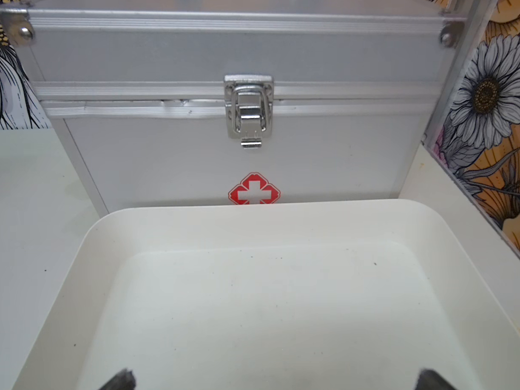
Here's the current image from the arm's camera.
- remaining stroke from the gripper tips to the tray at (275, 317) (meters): 0.092
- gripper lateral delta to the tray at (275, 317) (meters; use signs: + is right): -0.001
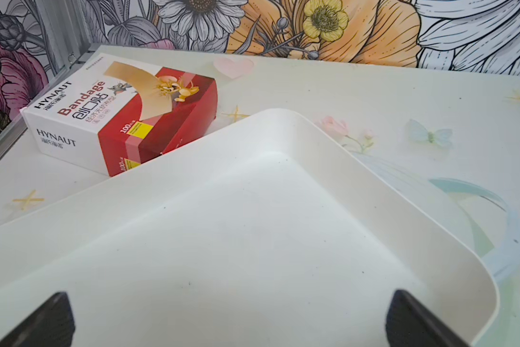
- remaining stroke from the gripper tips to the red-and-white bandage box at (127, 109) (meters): 0.181
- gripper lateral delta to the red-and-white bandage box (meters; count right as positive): -0.088
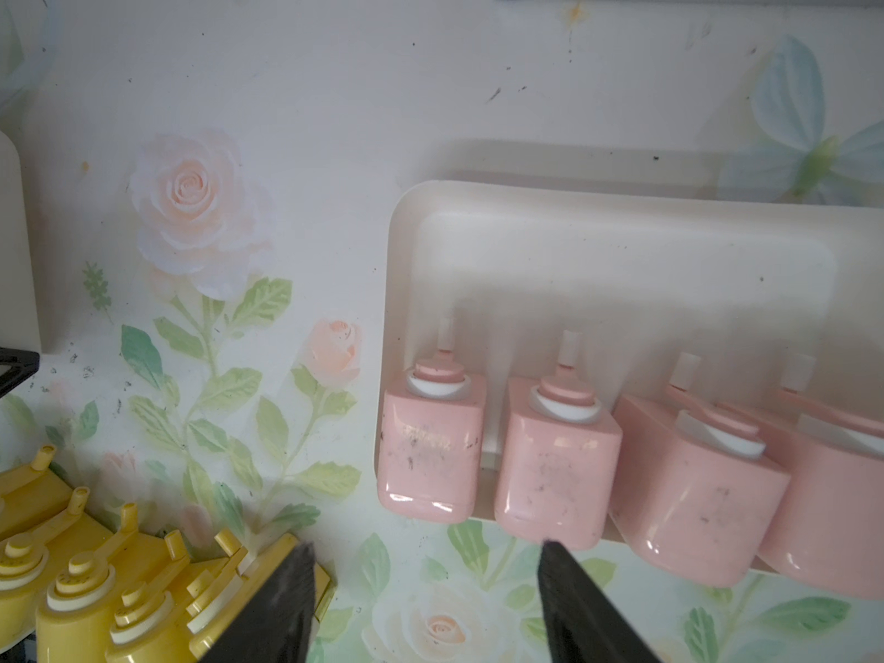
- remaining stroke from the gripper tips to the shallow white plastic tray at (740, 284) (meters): 0.159
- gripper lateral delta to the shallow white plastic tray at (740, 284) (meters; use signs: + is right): +0.191
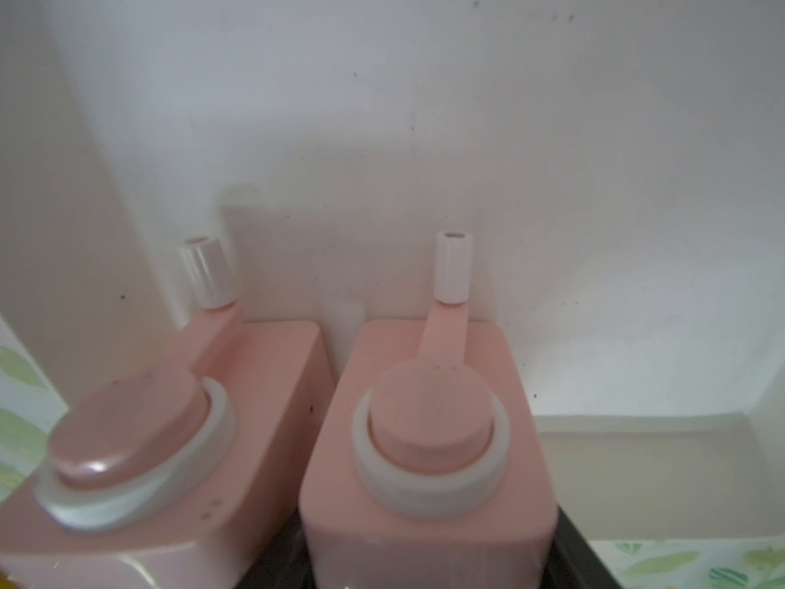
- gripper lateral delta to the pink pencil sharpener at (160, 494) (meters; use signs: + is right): -0.057
